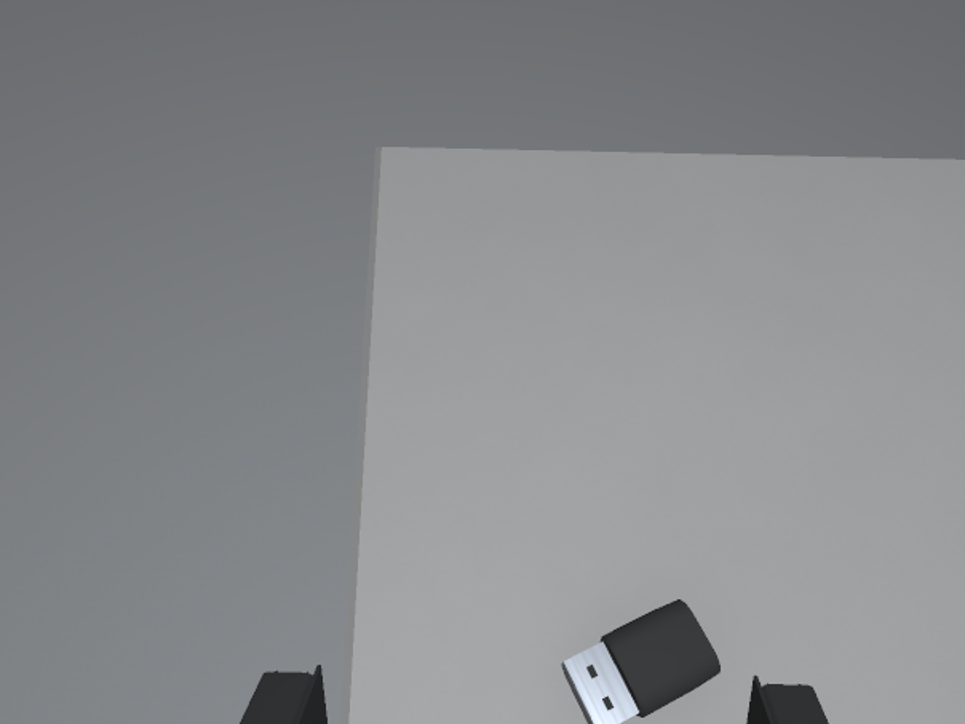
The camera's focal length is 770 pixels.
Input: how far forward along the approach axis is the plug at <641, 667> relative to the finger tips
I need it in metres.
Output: 0.017 m
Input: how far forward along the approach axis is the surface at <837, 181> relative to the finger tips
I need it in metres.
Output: 0.131 m
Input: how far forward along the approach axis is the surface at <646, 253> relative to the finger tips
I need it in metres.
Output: 0.104 m
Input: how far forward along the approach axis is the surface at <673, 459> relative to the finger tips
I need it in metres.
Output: 0.059 m
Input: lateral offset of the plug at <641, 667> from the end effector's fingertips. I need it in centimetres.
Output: Right 2.0 cm
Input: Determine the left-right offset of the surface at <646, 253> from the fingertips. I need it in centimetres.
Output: Right 2.8 cm
